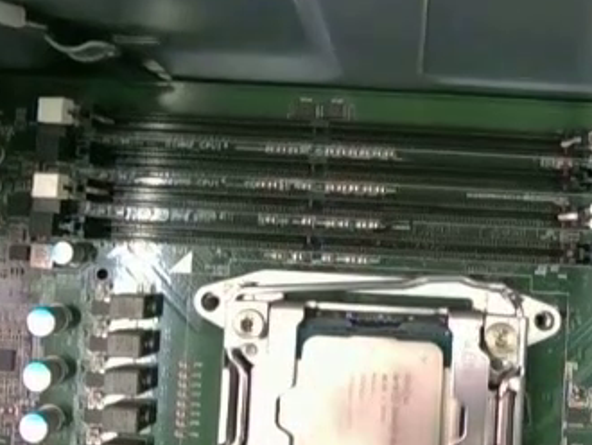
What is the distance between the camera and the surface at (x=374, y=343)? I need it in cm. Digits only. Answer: 19.1
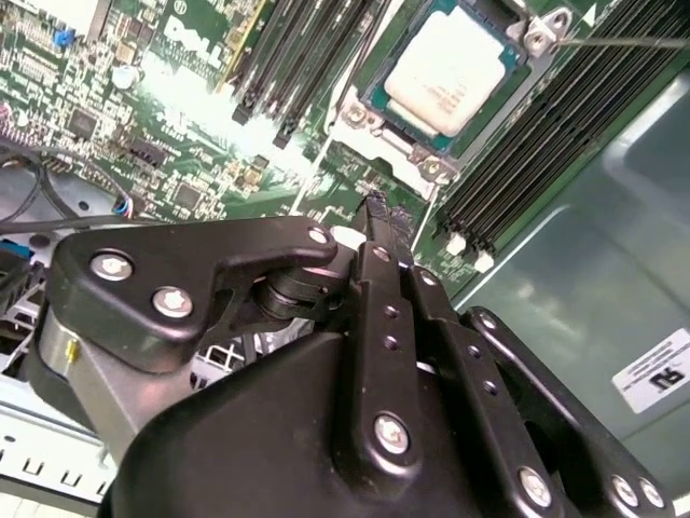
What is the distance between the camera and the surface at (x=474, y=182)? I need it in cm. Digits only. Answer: 22.1
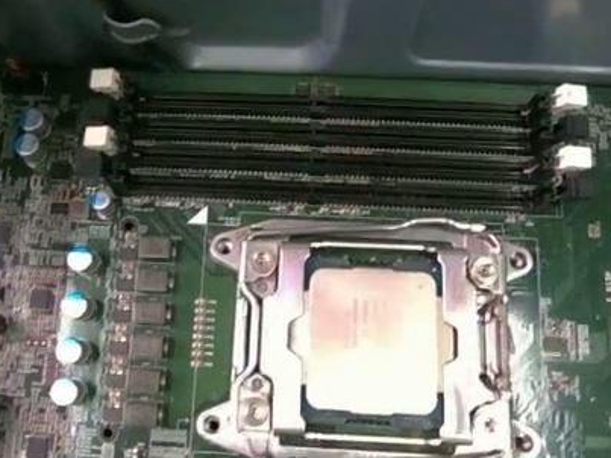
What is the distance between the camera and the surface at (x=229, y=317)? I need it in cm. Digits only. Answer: 18.8
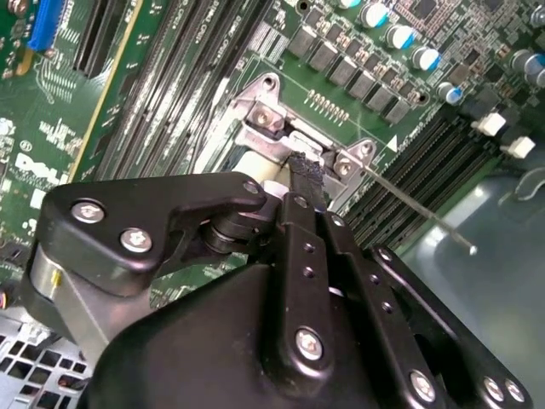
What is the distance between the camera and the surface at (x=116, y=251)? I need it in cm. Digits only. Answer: 6.5
